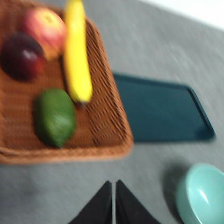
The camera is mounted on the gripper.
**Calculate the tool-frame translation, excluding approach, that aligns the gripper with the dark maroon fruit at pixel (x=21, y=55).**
Left 127 mm, up 48 mm.

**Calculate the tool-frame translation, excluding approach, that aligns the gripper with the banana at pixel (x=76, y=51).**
Left 63 mm, up 51 mm.

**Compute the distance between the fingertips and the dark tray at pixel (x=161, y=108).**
419 mm.

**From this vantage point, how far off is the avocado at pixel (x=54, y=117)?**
310 mm.

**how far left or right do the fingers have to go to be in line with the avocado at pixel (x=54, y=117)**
Left 76 mm.

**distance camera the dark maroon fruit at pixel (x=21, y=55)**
333 mm.

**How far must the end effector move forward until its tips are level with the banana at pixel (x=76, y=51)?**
316 mm.

